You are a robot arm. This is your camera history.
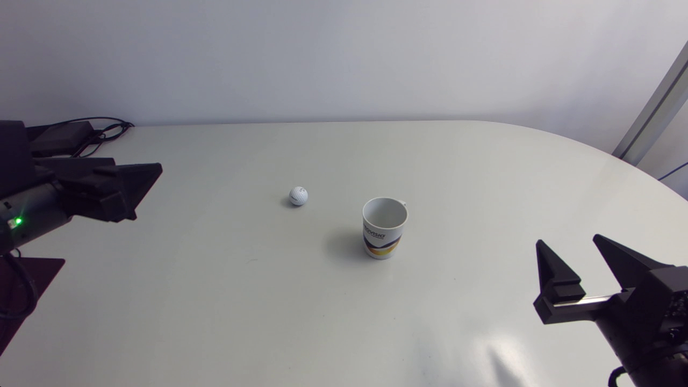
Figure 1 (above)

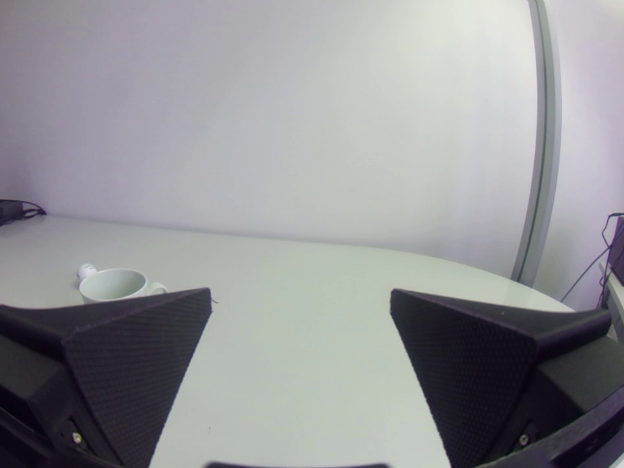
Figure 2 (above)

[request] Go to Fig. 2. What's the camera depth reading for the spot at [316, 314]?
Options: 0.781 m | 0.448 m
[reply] 0.448 m
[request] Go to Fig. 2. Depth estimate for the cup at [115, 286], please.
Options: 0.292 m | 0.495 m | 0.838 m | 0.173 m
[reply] 0.292 m
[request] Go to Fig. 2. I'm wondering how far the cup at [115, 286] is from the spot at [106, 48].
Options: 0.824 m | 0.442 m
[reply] 0.824 m
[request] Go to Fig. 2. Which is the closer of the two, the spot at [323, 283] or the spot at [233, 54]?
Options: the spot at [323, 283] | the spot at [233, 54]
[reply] the spot at [323, 283]
